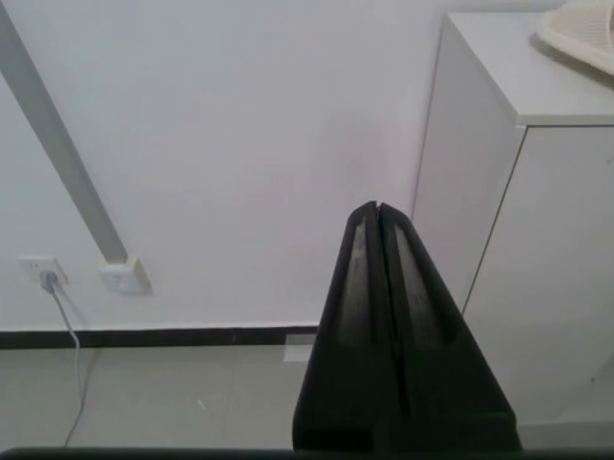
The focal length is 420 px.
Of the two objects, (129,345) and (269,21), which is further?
(129,345)

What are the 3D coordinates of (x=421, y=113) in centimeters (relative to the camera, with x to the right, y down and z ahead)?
(16.1, -16.4, 57.8)

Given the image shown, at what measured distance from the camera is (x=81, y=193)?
683 mm

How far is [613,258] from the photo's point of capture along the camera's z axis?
0.387 m

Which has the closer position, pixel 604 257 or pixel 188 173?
pixel 604 257

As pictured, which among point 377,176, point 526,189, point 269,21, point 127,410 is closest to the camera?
point 526,189

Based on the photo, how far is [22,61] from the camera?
0.558 metres

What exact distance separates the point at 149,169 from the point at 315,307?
1.392 feet

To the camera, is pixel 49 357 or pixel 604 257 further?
pixel 49 357

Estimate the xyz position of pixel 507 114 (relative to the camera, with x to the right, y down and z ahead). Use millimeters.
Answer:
(153, -88, 309)

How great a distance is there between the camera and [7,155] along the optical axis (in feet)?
2.168

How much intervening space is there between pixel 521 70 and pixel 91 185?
62.3 centimetres

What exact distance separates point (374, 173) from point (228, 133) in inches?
8.84

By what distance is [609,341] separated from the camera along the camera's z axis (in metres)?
0.504

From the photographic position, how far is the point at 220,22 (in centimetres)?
51.6

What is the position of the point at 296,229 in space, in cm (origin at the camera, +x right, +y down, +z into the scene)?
(-1.7, -0.1, 74.0)

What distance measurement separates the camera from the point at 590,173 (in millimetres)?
313

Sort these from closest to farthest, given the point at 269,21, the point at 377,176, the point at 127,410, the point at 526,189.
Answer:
the point at 526,189 < the point at 269,21 < the point at 377,176 < the point at 127,410

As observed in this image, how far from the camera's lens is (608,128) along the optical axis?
0.286 m

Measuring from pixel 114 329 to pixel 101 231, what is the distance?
1.049 ft

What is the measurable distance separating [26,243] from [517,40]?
83.5cm

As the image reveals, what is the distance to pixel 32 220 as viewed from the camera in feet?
2.465

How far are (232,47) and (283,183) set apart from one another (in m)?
0.213
